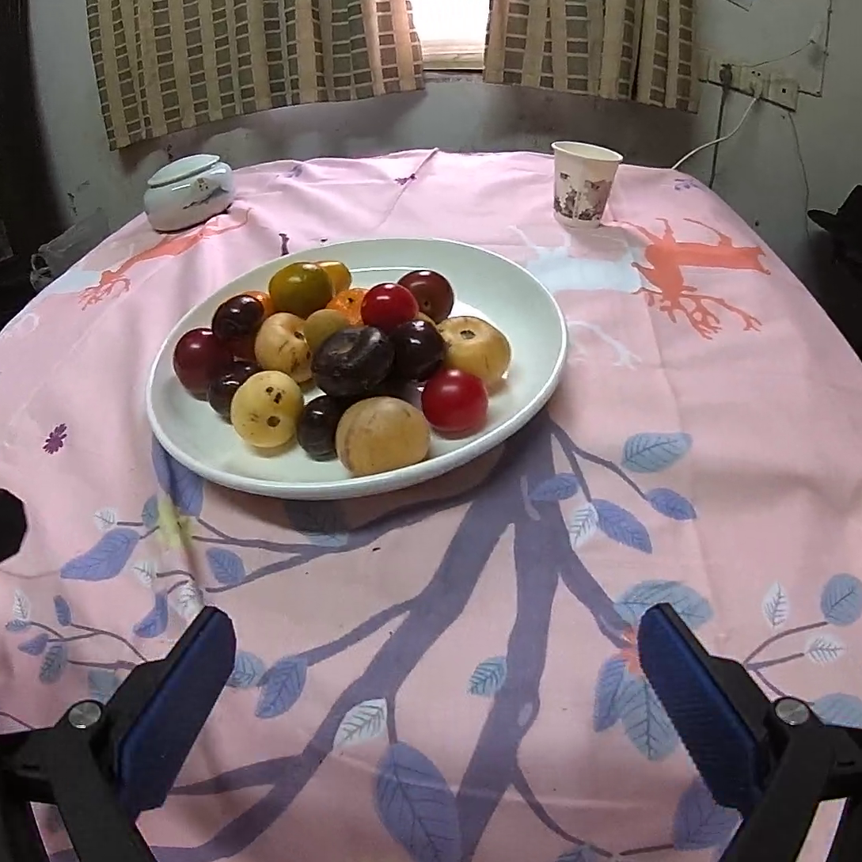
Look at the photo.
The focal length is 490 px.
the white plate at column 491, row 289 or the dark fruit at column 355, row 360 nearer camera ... The dark fruit.
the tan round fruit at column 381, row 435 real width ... 4.2 cm.
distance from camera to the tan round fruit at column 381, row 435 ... 20.7 cm.
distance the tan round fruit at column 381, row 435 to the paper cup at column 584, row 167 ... 37.5 cm.
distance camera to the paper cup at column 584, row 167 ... 39.2 cm.
